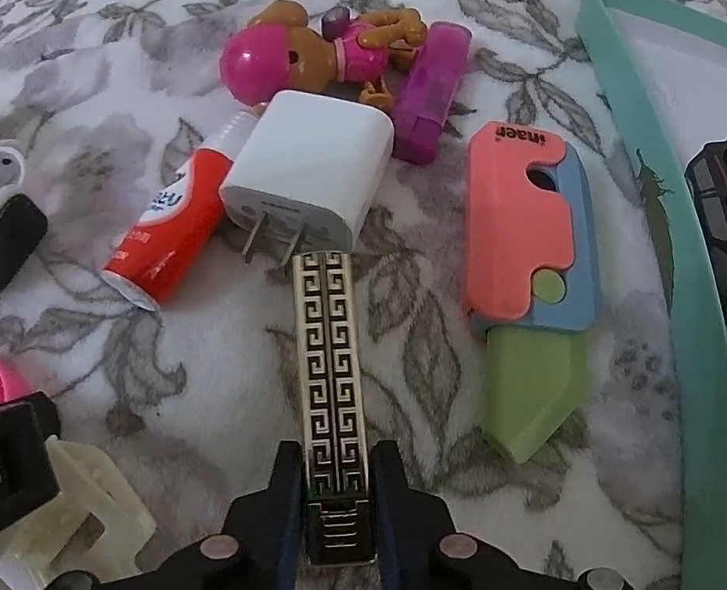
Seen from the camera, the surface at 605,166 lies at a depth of 16.6cm.
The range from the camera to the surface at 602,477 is 12.0cm.
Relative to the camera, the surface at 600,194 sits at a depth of 16.1cm.
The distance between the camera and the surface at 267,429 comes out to 12.8cm.
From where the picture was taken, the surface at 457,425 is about 12.8cm away.
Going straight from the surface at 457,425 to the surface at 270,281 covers 7.0cm.
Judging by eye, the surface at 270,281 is 14.6cm from the camera.
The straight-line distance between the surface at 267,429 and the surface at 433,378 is 4.9cm.
